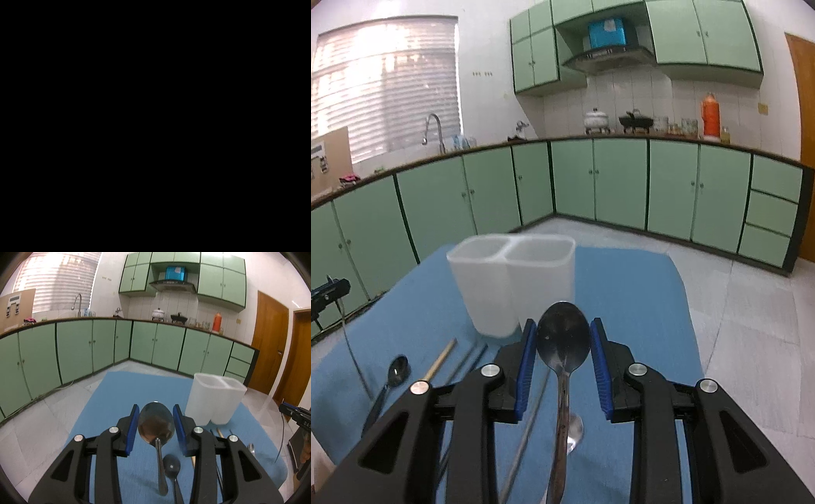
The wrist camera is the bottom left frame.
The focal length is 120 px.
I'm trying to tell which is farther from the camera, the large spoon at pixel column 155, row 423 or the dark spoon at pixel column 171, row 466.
the dark spoon

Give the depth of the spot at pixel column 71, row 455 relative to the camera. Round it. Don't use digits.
five centimetres

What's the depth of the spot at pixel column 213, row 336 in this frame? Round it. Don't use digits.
one hundred fifty centimetres

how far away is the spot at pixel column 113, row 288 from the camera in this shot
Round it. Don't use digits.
one hundred seventy-five centimetres

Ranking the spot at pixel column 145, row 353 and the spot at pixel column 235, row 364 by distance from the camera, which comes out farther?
the spot at pixel column 145, row 353

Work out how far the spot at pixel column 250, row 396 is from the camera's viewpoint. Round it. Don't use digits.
one hundred sixty-one centimetres

